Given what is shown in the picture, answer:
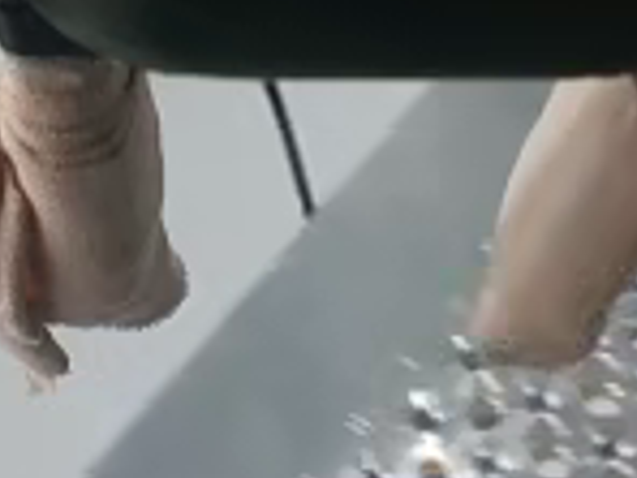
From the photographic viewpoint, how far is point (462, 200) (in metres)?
0.35

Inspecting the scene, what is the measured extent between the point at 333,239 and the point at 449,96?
2.14 inches

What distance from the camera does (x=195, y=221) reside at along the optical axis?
1240mm

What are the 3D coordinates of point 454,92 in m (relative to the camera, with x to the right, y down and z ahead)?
(0.039, -0.042, 0.373)

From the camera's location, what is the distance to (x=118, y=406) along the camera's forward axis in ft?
3.84

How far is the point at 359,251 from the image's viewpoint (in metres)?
0.35

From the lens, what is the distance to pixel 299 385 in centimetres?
33.8

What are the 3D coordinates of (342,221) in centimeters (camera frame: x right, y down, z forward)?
(0.6, -0.5, 35.9)

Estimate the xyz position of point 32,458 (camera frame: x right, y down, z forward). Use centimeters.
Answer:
(-25.6, 19.6, 116.5)

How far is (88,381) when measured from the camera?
1189 mm

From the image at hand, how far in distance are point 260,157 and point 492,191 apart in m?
0.91

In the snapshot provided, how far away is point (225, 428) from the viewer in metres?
0.34

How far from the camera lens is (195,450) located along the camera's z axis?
336 millimetres

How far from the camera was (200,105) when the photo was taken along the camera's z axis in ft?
4.27
